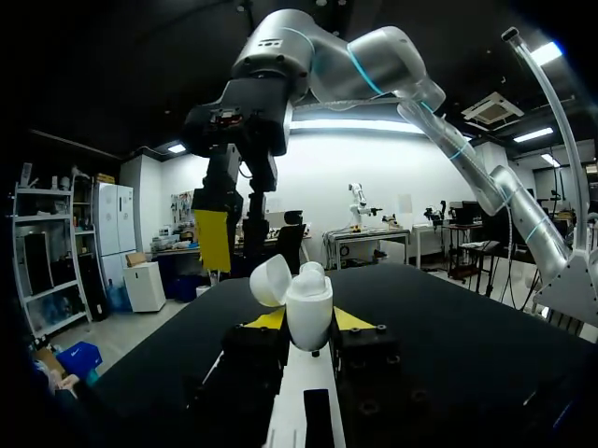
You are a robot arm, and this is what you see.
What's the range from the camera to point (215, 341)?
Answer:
I'd say 27.5 centimetres.
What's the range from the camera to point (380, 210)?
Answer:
I'd say 270.7 centimetres.
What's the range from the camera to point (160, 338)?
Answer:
I'd say 25.1 centimetres.
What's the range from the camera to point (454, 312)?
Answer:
I'd say 28.1 centimetres.
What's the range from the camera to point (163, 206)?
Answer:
I'd say 296.4 centimetres.
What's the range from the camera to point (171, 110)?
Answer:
I'd say 225.8 centimetres.
